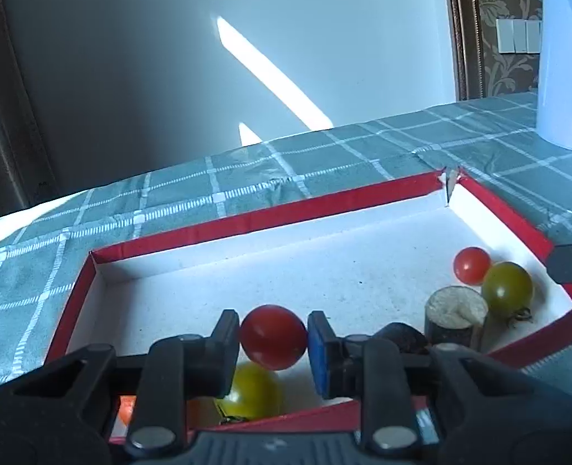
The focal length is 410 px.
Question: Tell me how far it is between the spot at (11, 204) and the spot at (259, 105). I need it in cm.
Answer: Around 77.0 centimetres, point to point.

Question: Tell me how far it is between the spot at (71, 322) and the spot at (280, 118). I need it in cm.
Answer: Around 93.2 centimetres, point to point.

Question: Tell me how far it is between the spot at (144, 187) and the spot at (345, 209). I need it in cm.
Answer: Around 30.9 centimetres, point to point.

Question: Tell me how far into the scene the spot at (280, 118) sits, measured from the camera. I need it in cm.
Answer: The camera is 109.5 centimetres from the spot at (280, 118).

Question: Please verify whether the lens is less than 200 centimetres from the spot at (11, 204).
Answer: Yes.

